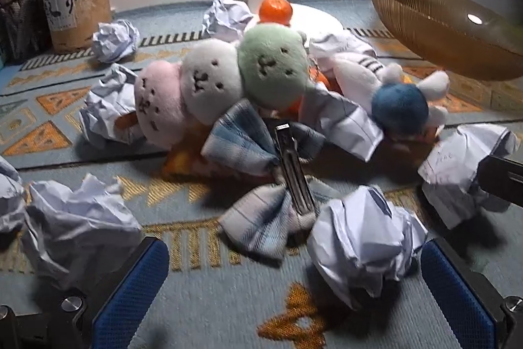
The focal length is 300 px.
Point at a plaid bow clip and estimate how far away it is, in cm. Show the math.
Position in the image: (280, 209)
Endpoints: (222, 228), (302, 124)
Apparent span = sqrt((302 - 222)^2 + (228 - 124)^2) = 131 px
Physical span ≈ 7.2 cm
Distance = focal length * physical span / apparent span = 300 * 7.2 / 131 = 16.5 cm
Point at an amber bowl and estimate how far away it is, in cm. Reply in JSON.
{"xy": [450, 31], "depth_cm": 25.6}
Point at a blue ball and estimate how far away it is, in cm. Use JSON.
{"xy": [401, 111], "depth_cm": 17.6}
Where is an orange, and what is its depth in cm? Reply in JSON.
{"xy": [275, 8], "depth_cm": 31.0}
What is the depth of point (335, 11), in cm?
43.5
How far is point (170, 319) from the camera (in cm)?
12.1
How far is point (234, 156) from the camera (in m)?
0.16
